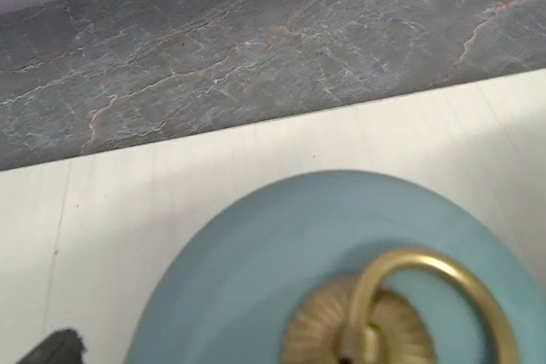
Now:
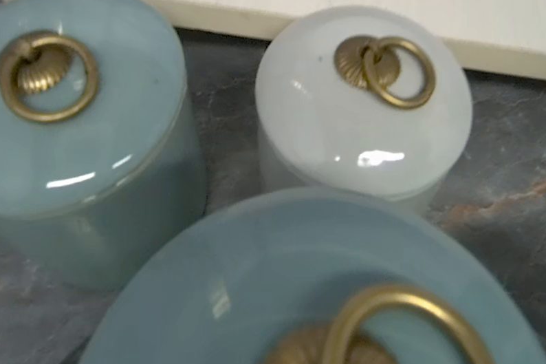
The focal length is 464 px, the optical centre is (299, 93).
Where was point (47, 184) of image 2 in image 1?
out of view
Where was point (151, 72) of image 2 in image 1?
out of view
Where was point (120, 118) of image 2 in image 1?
out of view
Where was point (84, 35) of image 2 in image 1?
out of view
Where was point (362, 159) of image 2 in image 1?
out of view
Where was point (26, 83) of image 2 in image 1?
out of view
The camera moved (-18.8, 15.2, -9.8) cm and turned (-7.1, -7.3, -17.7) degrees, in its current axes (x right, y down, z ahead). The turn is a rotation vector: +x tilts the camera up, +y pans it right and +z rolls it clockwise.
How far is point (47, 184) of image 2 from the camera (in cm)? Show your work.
Match in image 1: out of view, so can't triangulate
Depth by eye ≈ 12.5 cm
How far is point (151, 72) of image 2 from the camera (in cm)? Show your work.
Match in image 1: out of view, so can't triangulate
Depth by eye ≈ 14.3 cm
